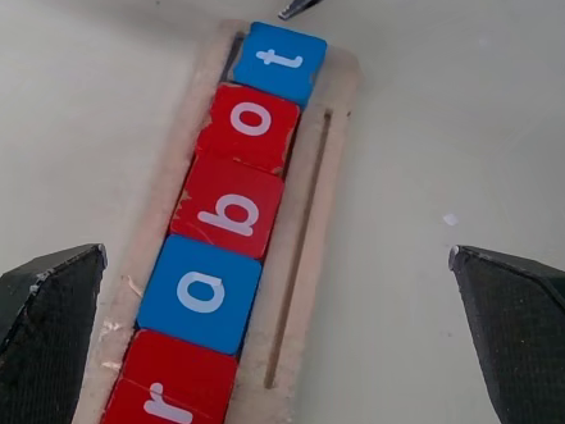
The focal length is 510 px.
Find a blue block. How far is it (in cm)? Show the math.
Position in the image: (200, 291)
Opposite edges: (151, 278), (249, 309)
Size in pixels = √((249 − 151)² + (309 − 278)²) = 103 px
Real size ≈ 3.0 cm
Depth = focal length × real size / size in pixels = 510 × 3.0 / 103 = 14.9 cm
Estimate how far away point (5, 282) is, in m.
0.074
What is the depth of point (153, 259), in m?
0.153
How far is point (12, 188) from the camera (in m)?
0.162
